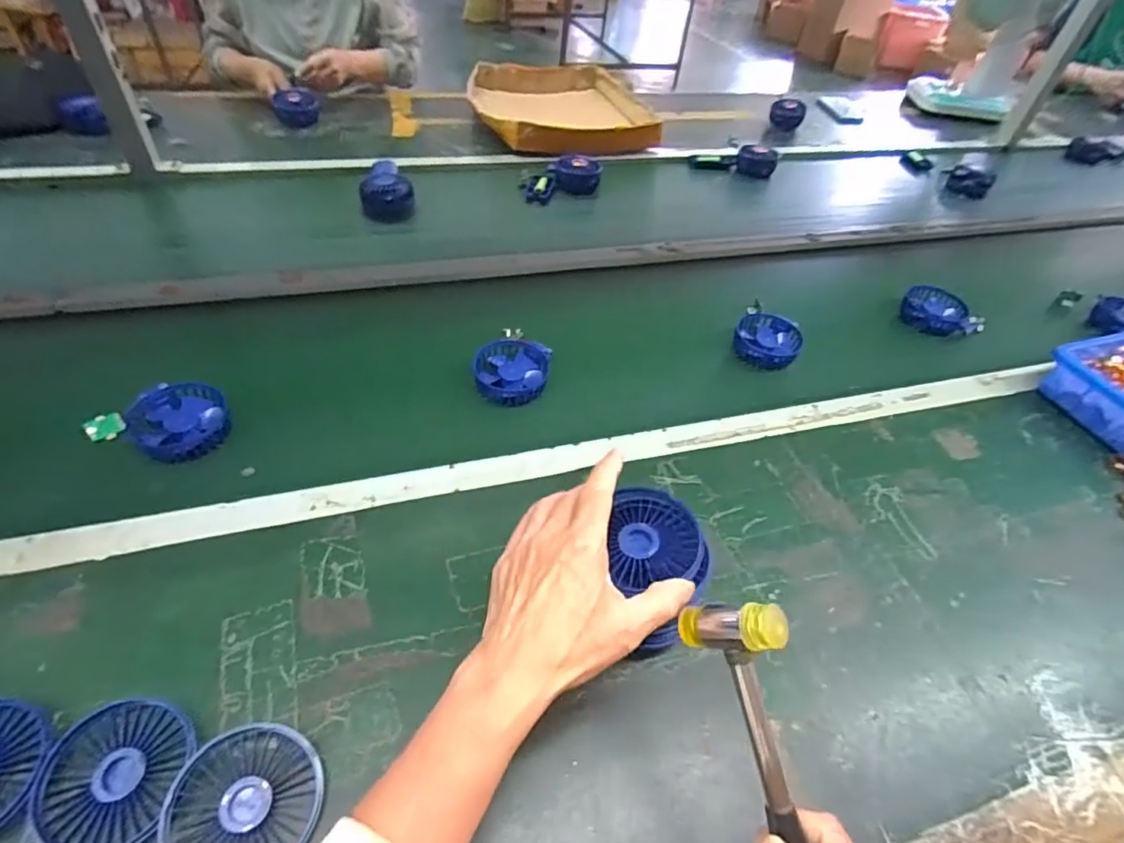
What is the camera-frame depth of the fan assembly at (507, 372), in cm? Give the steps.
Edges: (472, 371), (549, 371)
Physical size across the line of sight ≈ 9.1 cm
Apparent size = 549 - 472 = 77 px
Focal length ≈ 560 px
Depth = focal length × physical size / apparent size = 560 × 9.1 / 77 = 66.2 cm
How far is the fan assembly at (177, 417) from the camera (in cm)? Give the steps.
Edges: (123, 419), (231, 419)
Physical size across the line of sight ≈ 11.0 cm
Apparent size = 231 - 123 = 108 px
Depth = focal length × physical size / apparent size = 560 × 11.0 / 108 = 57.0 cm
